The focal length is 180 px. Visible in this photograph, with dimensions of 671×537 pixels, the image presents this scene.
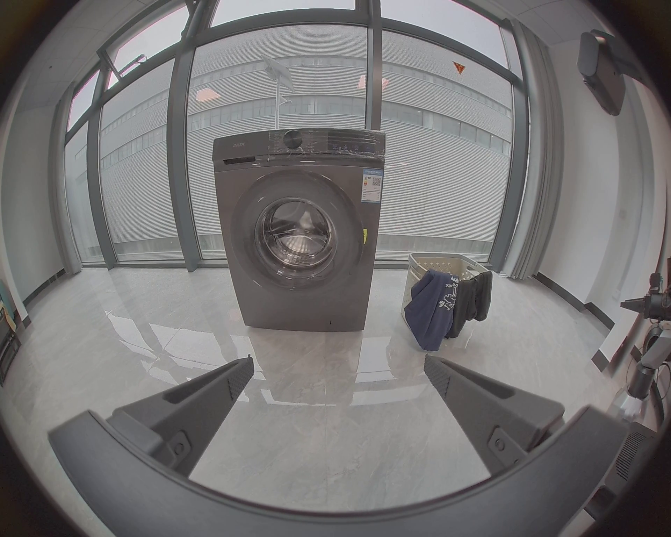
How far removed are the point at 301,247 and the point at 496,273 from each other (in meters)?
2.013

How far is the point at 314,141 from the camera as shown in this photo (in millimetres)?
493

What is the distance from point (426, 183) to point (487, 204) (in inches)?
29.16

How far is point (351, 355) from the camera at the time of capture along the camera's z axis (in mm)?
737

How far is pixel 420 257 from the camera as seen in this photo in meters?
0.896

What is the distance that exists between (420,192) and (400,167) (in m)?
0.265

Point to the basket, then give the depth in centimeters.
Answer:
(449, 267), 93.7 centimeters

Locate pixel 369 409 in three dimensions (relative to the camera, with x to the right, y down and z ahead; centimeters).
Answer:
(11.8, 48.3, 52.0)

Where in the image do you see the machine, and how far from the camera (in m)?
(301,230), 0.636 m

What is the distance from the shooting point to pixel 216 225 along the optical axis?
1.345 metres

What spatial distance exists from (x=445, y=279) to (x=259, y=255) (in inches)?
28.79

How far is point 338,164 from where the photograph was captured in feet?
1.735

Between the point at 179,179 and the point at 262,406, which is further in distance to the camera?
the point at 179,179

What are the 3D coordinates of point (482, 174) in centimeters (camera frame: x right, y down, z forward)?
(132.7, -85.0, 124.9)

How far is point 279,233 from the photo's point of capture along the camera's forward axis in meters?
0.638

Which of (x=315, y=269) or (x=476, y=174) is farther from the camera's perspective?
(x=476, y=174)

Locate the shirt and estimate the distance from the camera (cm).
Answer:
(429,308), 67.3 cm

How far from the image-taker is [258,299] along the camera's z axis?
0.756 meters

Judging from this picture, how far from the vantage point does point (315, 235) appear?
64.5cm

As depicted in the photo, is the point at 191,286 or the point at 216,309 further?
the point at 191,286
